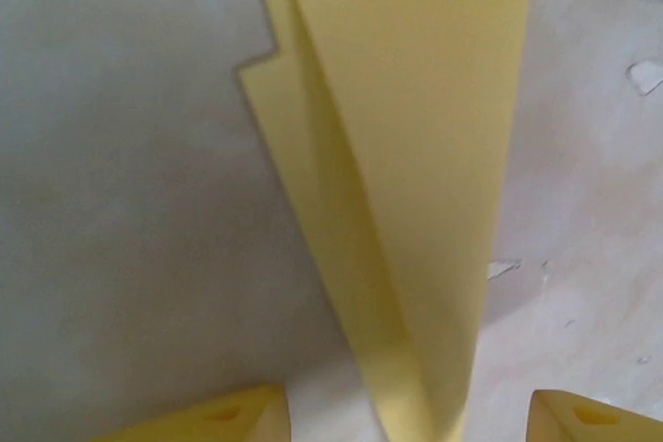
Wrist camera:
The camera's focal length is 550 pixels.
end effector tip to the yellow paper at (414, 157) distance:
4 cm
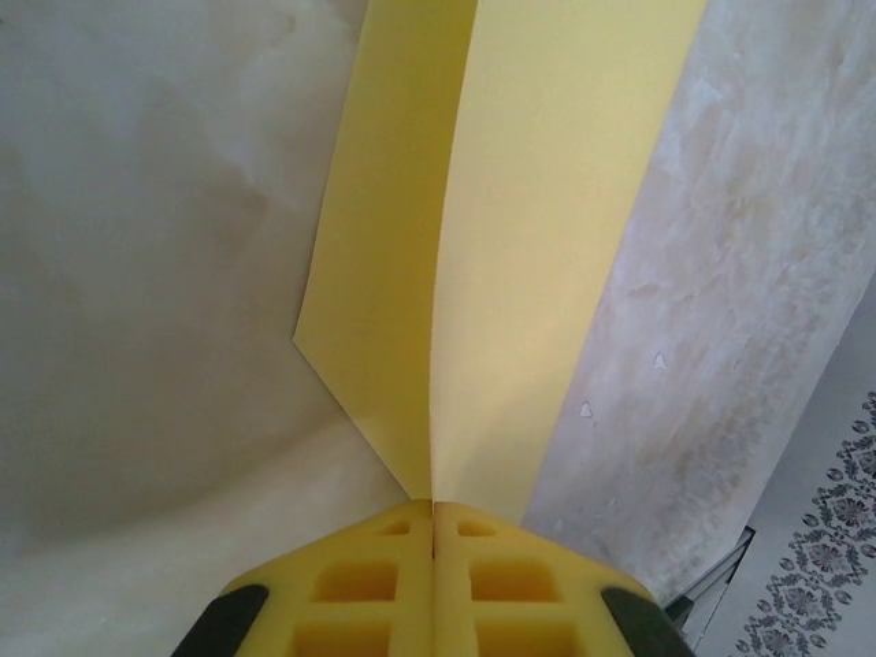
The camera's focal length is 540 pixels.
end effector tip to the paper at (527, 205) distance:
7 cm
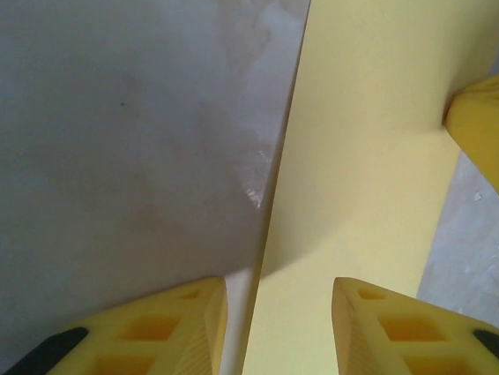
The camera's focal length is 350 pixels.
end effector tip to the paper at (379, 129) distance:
6 cm
